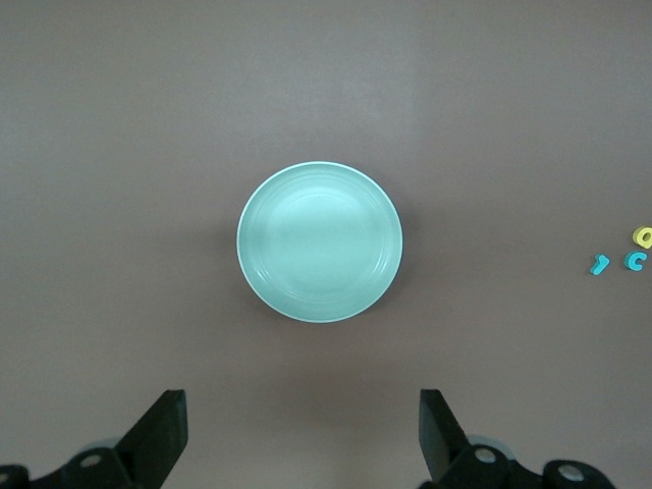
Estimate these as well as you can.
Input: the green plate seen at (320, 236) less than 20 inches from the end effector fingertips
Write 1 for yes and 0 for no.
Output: 1
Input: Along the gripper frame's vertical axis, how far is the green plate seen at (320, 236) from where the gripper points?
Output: up: 1.9 inches
